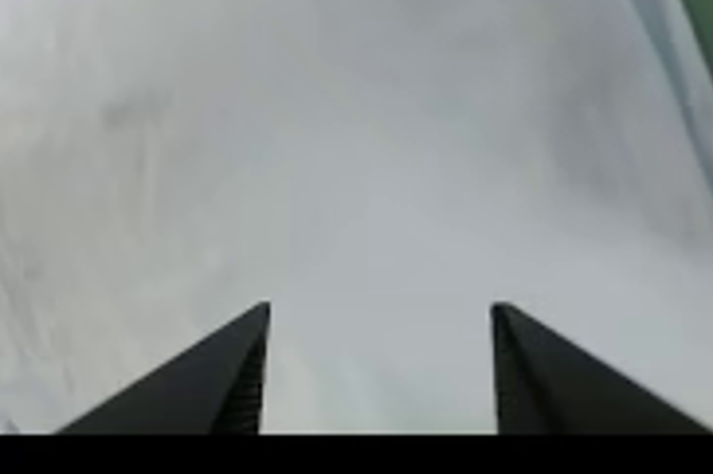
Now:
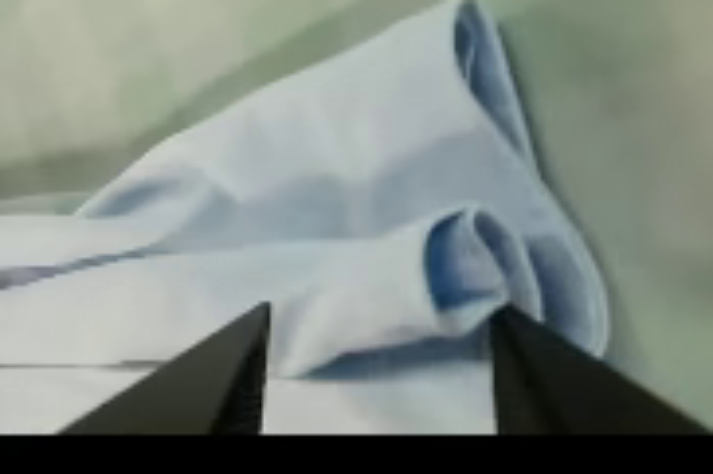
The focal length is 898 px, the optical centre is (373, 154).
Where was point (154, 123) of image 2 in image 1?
out of view
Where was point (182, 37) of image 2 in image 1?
out of view
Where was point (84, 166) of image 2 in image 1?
out of view
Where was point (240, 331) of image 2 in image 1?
on the gripper
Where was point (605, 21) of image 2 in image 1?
out of view
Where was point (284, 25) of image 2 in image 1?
out of view
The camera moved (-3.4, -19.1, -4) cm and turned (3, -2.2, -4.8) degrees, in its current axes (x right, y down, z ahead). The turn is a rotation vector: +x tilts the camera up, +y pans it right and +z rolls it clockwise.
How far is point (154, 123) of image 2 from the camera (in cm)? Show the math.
Same point in image 1: out of view, so can't triangulate
Estimated depth ≈ 29.2 cm
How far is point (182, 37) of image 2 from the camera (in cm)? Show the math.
Same point in image 1: out of view, so can't triangulate
Estimated depth ≈ 26.3 cm
